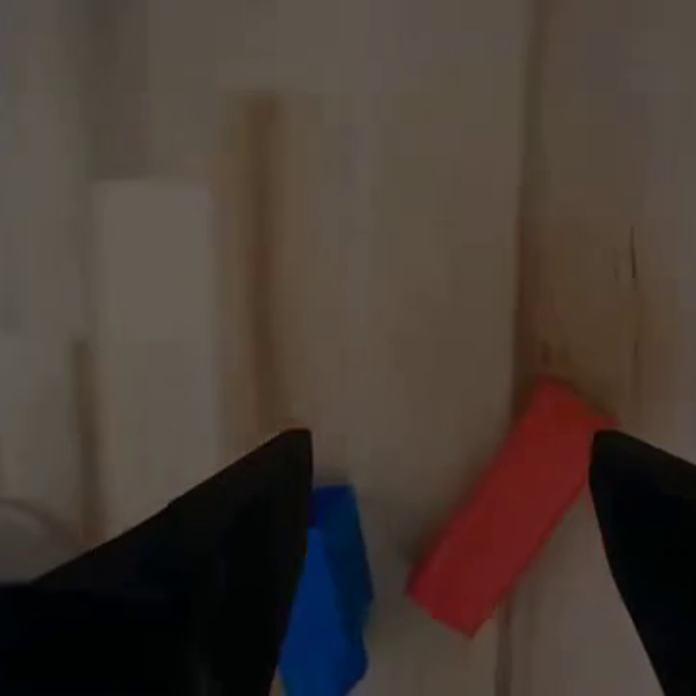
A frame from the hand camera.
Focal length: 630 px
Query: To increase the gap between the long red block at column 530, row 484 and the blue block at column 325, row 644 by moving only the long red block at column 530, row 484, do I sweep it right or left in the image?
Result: Right.
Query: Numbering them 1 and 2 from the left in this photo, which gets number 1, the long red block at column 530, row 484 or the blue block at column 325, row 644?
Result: The blue block.
